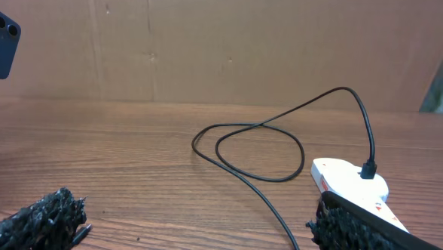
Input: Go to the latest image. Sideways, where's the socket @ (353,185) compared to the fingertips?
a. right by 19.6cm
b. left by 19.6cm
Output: a. right by 19.6cm
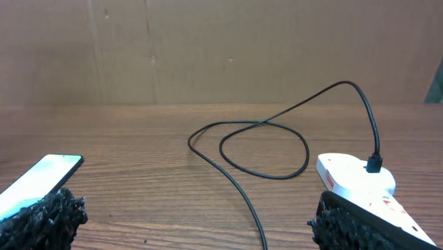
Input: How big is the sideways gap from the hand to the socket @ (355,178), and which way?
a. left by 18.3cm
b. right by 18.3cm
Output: b. right by 18.3cm
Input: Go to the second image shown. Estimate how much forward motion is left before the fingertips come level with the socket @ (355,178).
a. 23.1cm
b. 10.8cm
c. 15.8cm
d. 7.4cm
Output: c. 15.8cm
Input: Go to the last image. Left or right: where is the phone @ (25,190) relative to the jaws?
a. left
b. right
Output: a. left
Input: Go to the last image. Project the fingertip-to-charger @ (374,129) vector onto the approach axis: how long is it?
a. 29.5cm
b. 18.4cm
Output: b. 18.4cm
